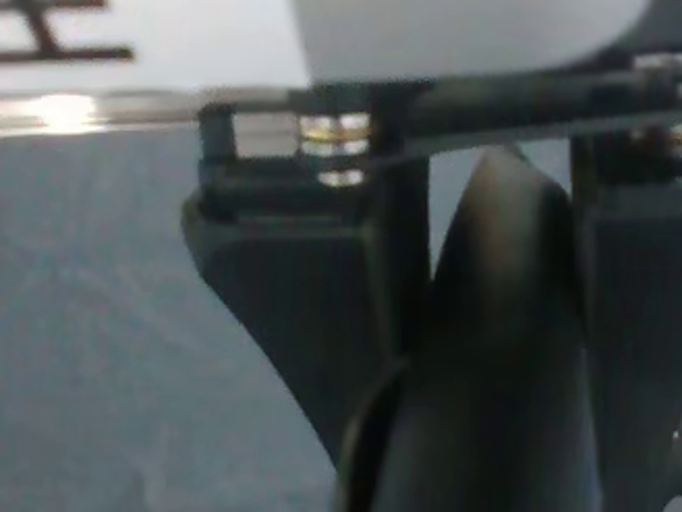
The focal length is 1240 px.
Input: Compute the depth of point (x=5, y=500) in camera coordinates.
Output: 14.6 in
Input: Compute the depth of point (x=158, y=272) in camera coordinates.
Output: 16.7 in
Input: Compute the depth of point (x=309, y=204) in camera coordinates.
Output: 5.4 in
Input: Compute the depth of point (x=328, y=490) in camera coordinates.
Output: 14.8 in
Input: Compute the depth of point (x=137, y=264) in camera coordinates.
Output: 16.8 in
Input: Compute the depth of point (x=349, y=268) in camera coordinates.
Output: 5.6 in
